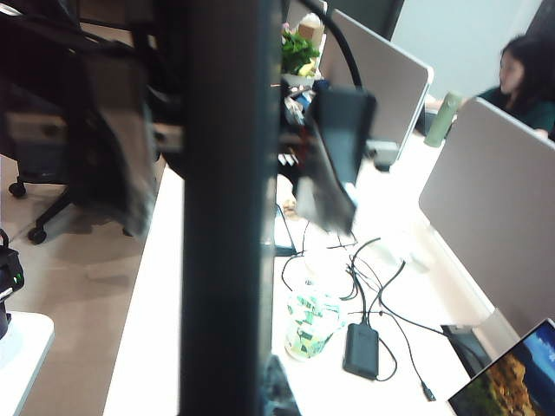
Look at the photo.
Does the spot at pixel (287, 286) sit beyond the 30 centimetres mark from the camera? Yes
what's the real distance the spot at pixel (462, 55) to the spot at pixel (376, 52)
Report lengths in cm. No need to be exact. 266 centimetres
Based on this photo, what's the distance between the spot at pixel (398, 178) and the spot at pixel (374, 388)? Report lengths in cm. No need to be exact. 82 centimetres
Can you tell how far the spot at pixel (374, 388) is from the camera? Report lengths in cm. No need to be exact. 61 centimetres
